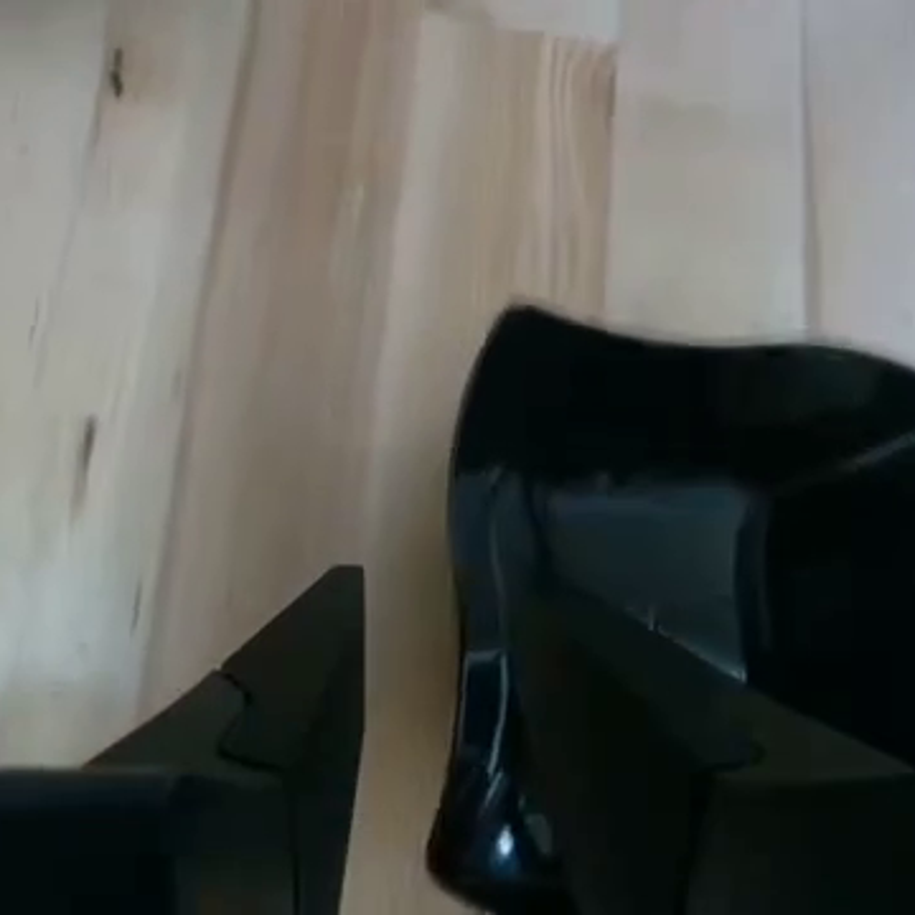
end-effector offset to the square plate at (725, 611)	right: 5 centimetres, down: 2 centimetres, forward: 3 centimetres
